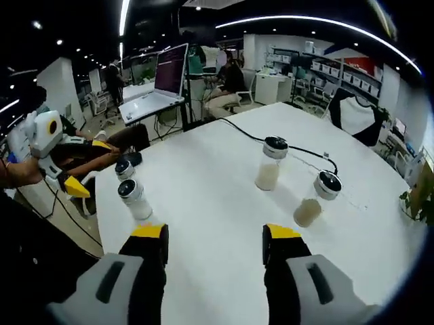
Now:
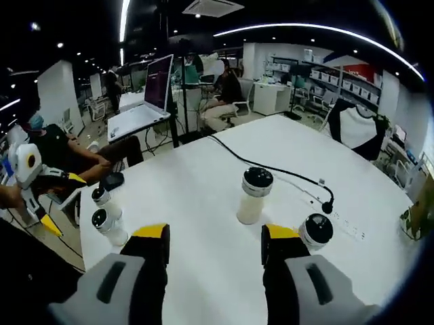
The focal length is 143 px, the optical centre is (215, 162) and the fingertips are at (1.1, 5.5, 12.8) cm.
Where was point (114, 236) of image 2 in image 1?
[138, 209]
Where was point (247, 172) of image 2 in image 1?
[266, 139]
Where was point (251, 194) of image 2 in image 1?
[271, 156]
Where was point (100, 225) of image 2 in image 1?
[128, 194]
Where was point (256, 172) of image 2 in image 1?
[274, 139]
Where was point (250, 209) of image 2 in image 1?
[268, 176]
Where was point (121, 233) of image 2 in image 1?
[145, 205]
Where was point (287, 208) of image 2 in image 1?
[297, 178]
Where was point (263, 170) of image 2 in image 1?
[279, 138]
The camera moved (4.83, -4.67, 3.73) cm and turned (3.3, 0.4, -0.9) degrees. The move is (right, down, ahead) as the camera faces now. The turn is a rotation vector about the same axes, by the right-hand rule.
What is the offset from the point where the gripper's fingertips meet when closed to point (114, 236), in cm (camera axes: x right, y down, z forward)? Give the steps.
Match in image 1: (138, 209)
Lens distortion: too large to triangulate
Estimated depth ≈ 20.8 cm
Right of the camera ≈ -20.6 cm
Down from the camera ≈ 15.3 cm
From the fingertips = (right, down, depth) − fingertips = (-20.6, 15.3, 20.8) − (1.1, 5.5, 12.8) = (-21.7, 9.8, 8.0) cm
Between the fingers? no
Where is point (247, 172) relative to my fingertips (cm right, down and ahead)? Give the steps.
Match in image 1: (266, 139)
Lens distortion: small
With the camera's turn undone = (266, 139) rotated by (-3.3, -0.4, 0.9) degrees = (265, 148)
Disparity in y = 148 − 172 = -24 px
Pixels from centre = 148 − 162 = -14 px
Depth = (focal length × move down − pixels from centre × move ahead) ÷ disparity = (143 × (-4.67) − (-14) × 3.73) ÷ (-24) = (-667.81 − (-52.22)) ÷ (-24) = -615.59 ÷ (-24) = 25.6 cm
Right of the camera ≈ 5.9 cm
Down from the camera ≈ 1.9 cm
From the fingertips = (right, down, depth) − fingertips = (5.9, 1.9, 25.6) − (1.1, 5.5, 12.8) = (4.8, -3.6, 12.8) cm
Between the fingers? no
